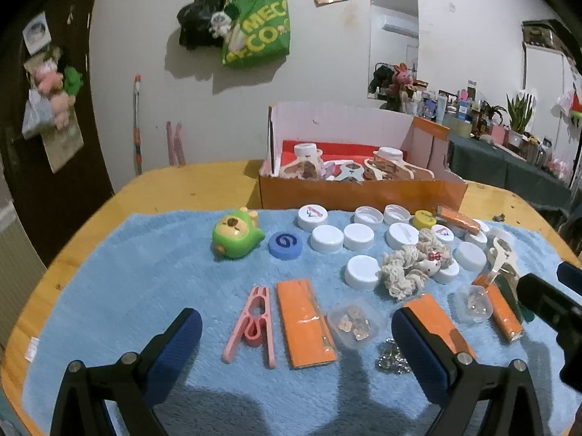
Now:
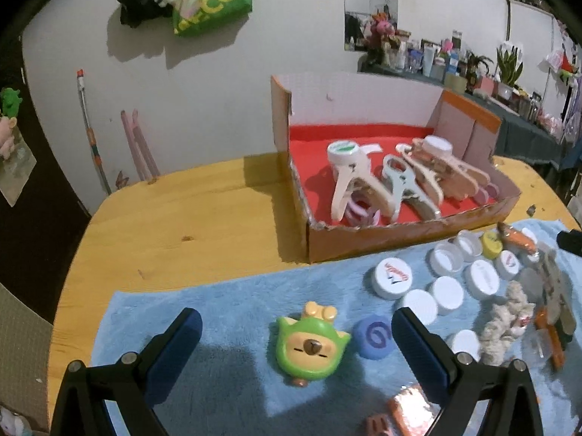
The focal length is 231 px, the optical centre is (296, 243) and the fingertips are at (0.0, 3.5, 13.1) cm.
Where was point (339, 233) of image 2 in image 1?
[277, 180]
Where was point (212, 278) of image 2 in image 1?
[198, 208]
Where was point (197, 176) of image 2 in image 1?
[213, 167]
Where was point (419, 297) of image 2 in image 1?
[329, 229]
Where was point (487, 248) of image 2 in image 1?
[417, 219]
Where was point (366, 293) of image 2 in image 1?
[293, 226]
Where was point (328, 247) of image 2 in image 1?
[275, 196]
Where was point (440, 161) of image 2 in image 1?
[388, 163]
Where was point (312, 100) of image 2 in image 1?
[303, 122]
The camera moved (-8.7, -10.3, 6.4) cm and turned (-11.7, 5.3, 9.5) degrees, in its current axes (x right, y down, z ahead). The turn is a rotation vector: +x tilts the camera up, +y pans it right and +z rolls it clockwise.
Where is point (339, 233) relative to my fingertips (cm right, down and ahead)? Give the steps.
Match in image 1: (277, 180)
Lens distortion: small
Corrected for the turn = (277, 180) rotated by (11.7, -5.3, -9.5) degrees = (237, 131)
Shift in x = 237 - 339 = -102 px
Pixels from centre = 237 - 296 = -59 px
Depth = (focal length * move right - pixels from centre * move ahead) / shift = (231 * (-8.7) - (-59) * 6.4) / (-102) = (-2009.7 - (-377.6)) / (-102) = -1632.1 / (-102) = 16.0 cm
Right of the camera = (x - centre x) * depth / focal length = (339 - 296) * 16.0 / 231 = 3.0 cm
Down from the camera = (y - centre y) * depth / focal length = (233 - 243) * 16.0 / 231 = -0.7 cm
Offset = (right, down, depth) - fingertips = (3.0, -0.7, 16.0) - (0.0, 3.5, 13.1) = (3.0, -4.2, 2.9) cm
Between the fingers? no
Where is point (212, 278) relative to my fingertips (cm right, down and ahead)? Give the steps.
Match in image 1: (198, 208)
Lens distortion: small
Corrected for the turn = (198, 208) rotated by (11.7, -5.3, -9.5) degrees = (157, 175)
Shift in y = 175 - 278 = -103 px
Pixels from centre = 175 - 243 = -68 px
Depth = (focal length * move down - pixels from centre * move ahead) / shift = (231 * (-10.3) - (-68) * 6.4) / (-103) = (-2379.3 - (-435.2)) / (-103) = -1944.1 / (-103) = 18.9 cm
Right of the camera: about -7.2 cm
Down from the camera: about 3.0 cm
Offset = (right, down, depth) - fingertips = (-7.2, 3.0, 18.9) - (0.0, 3.5, 13.1) = (-7.2, -0.5, 5.8) cm
Between the fingers? no
